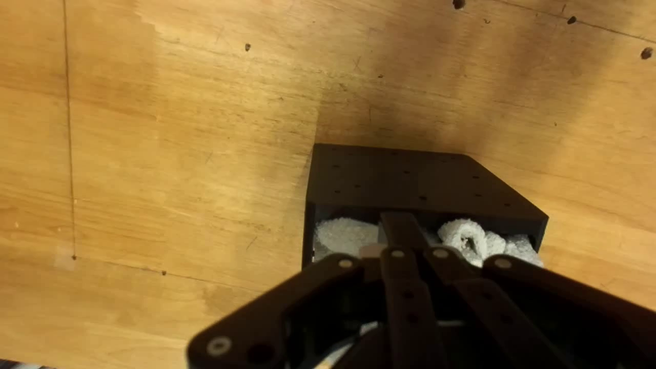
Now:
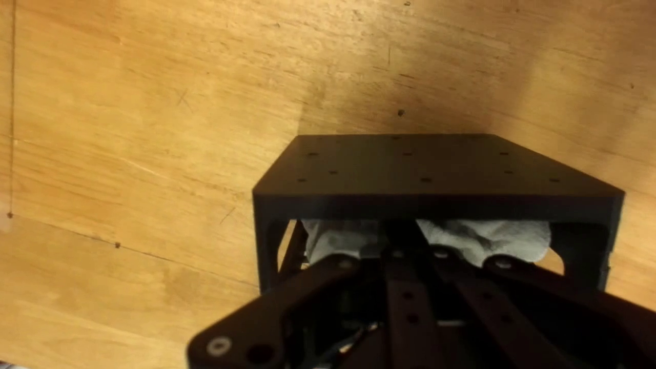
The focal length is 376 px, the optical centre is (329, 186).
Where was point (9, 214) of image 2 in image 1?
[73, 256]
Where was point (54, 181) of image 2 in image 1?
[109, 228]
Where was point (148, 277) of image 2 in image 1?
[190, 295]
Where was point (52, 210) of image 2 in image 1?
[108, 250]
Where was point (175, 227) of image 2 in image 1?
[210, 256]
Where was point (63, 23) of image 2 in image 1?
[109, 107]
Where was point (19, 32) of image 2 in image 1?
[73, 116]
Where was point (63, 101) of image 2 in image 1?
[112, 166]
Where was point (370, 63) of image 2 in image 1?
[356, 121]
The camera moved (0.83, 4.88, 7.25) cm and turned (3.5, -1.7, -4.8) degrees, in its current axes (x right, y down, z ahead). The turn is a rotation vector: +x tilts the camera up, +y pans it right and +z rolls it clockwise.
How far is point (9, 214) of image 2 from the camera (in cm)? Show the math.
Match in image 1: (73, 256)
Lens distortion: small
Corrected for the turn = (73, 256) rotated by (-3.5, 1.7, 4.8) degrees = (80, 257)
Parallax in x = 80 - 9 = 71 px
Pixels from centre = 80 - 329 = -249 px
Depth = (focal length * move right - pixels from centre * move ahead) / parallax = (376 * 0.83 - (-249) * 7.25) / 71 = (312.08 - (-1805.25)) / 71 = 2117.33 / 71 = 29.8 cm
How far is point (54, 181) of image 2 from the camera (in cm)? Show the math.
Match in image 1: (109, 228)
Lens distortion: small
Corrected for the turn = (109, 228) rotated by (-3.5, 1.7, 4.8) degrees = (119, 233)
Parallax in x = 119 - 54 = 65 px
Pixels from centre = 119 - 329 = -210 px
Depth = (focal length * move right - pixels from centre * move ahead) / parallax = (376 * 0.83 - (-210) * 7.25) / 65 = (312.08 - (-1522.5)) / 65 = 1834.58 / 65 = 28.2 cm
